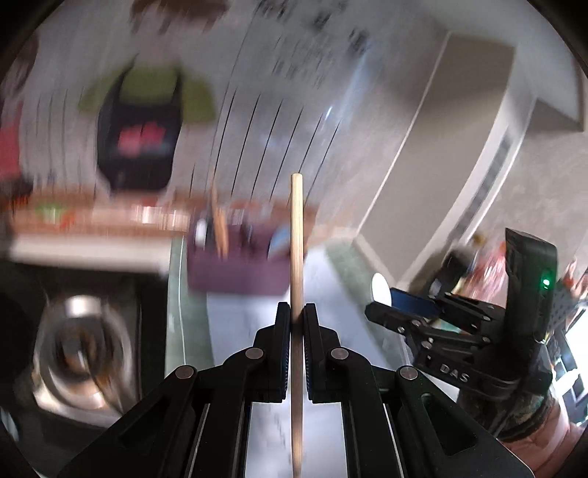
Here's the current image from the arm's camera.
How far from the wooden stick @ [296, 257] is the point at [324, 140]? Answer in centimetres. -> Just about 35.4cm.
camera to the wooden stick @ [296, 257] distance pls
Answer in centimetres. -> 12.5cm.
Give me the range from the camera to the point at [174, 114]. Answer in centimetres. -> Roughly 27.9cm.
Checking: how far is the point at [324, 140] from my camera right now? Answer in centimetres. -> 40.1cm.
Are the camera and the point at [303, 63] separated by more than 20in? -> Nope
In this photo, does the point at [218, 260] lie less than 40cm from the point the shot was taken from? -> Yep
